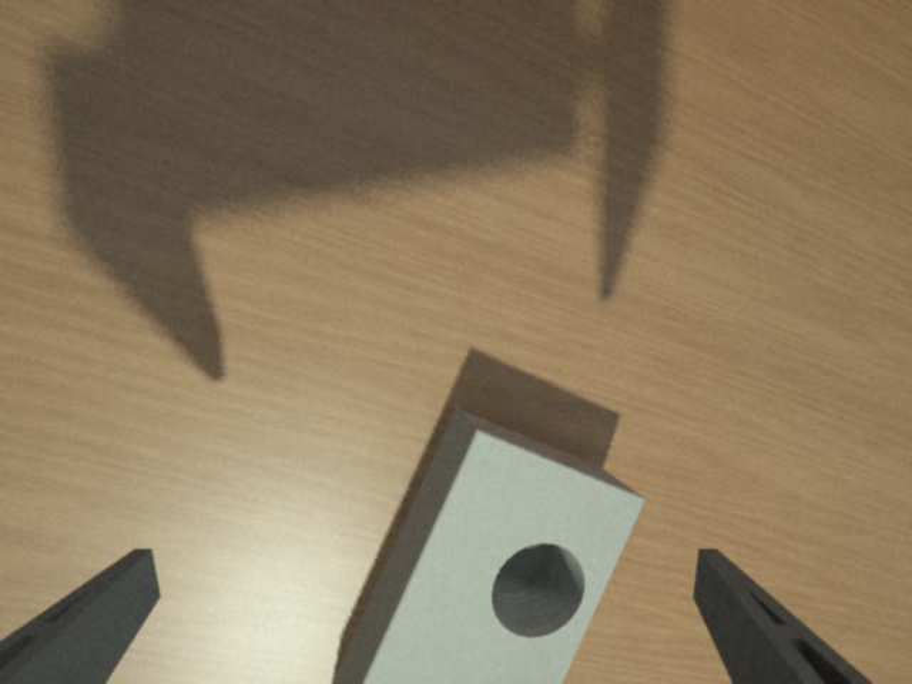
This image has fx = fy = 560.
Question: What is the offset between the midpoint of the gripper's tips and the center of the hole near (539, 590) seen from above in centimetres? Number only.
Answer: 4.9

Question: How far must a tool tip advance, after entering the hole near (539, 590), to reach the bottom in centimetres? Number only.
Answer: 2.4

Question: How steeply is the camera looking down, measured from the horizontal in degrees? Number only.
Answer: 76

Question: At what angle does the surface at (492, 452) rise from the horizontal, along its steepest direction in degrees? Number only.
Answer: 0

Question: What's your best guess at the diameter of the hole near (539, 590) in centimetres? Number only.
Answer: 2.8

